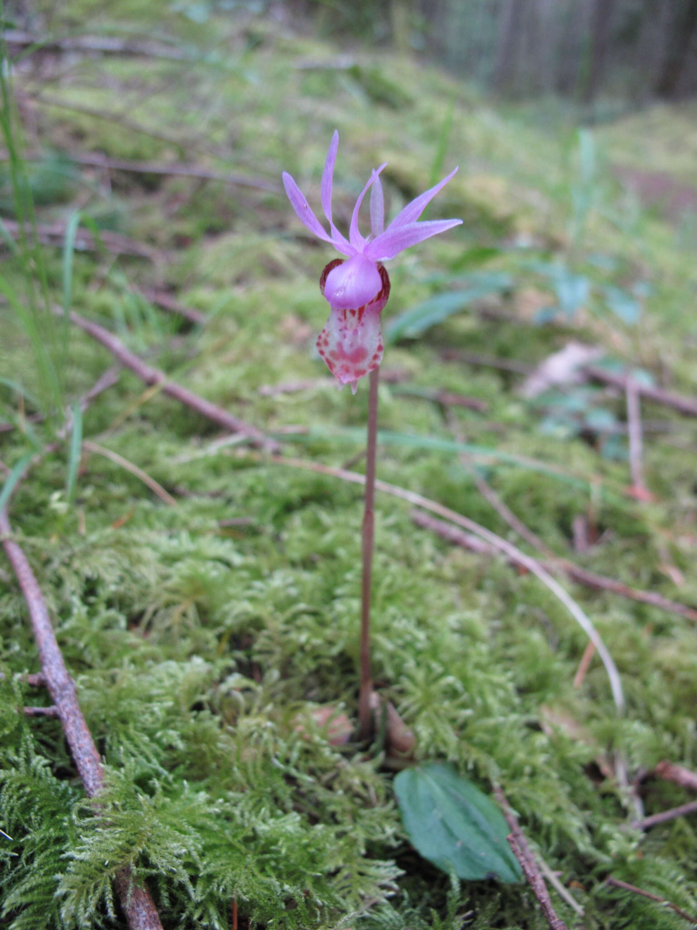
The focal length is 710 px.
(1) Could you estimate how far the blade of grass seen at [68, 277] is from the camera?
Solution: Around 19.1 centimetres.
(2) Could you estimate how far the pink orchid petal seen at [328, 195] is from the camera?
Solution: Around 11.4 centimetres.
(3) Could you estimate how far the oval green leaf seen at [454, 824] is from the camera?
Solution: Around 13.5 centimetres.
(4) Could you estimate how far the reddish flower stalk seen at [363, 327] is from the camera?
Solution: Around 11.9 centimetres.
